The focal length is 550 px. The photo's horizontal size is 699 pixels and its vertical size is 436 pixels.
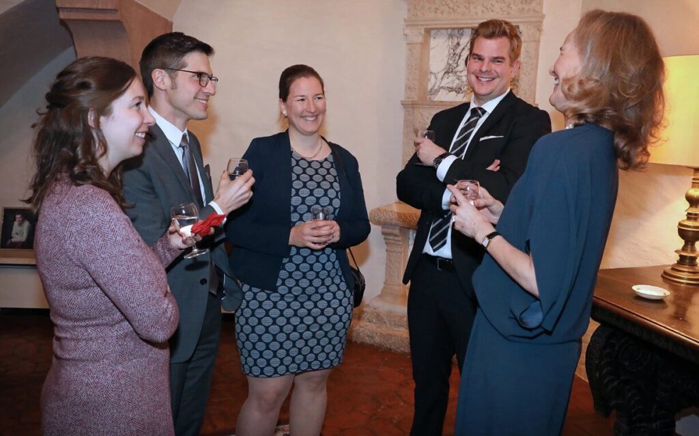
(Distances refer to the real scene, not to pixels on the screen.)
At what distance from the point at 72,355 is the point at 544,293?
1303 mm

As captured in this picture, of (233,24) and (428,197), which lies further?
(233,24)

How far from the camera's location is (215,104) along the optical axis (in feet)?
16.1

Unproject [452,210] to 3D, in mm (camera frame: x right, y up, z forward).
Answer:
(344, 24, 1827)

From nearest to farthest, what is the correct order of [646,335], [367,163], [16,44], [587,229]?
1. [587,229]
2. [646,335]
3. [16,44]
4. [367,163]

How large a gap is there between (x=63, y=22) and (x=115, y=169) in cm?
241

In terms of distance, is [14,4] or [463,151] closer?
[463,151]

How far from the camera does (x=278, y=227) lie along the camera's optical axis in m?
2.41

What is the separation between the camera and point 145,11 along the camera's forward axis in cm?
408

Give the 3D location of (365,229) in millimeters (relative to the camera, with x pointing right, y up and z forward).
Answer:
(77, -57, 2621)

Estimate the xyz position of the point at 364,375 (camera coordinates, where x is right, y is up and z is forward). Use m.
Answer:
(0.11, -1.13, 3.94)

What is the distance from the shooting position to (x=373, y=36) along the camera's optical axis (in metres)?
4.60

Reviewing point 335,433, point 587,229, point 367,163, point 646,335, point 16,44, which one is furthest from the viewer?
point 367,163

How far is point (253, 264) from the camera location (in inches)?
95.8

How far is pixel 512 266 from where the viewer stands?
1570 millimetres

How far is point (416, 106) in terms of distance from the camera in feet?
14.8

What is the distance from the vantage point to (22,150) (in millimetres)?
4758

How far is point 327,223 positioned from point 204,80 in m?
0.78

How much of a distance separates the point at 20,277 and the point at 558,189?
16.1 ft

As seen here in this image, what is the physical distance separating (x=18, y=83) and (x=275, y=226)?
3.45 meters

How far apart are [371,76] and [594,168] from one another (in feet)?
11.0

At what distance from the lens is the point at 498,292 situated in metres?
1.69

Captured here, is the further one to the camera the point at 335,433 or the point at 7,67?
the point at 7,67
